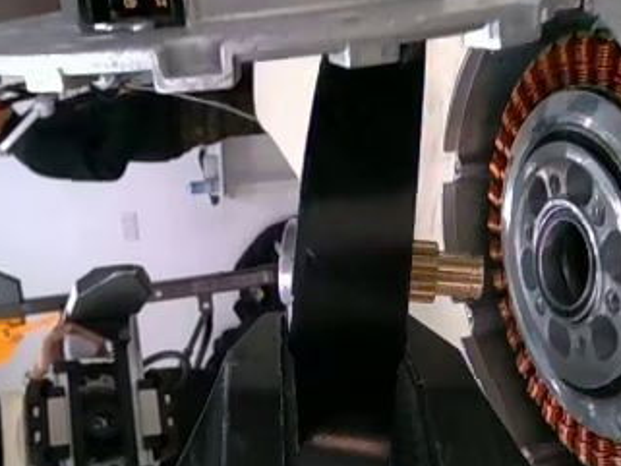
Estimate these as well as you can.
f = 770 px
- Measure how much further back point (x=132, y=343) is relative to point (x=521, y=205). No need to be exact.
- By about 0.13 meters.
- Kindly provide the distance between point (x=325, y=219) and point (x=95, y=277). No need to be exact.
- About 0.20 meters apart.
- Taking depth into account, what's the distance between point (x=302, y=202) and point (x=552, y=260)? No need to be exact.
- That's roughly 0.08 meters.
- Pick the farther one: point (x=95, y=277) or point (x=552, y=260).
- The farther one is point (x=95, y=277).
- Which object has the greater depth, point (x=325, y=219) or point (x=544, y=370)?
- That's point (x=544, y=370).
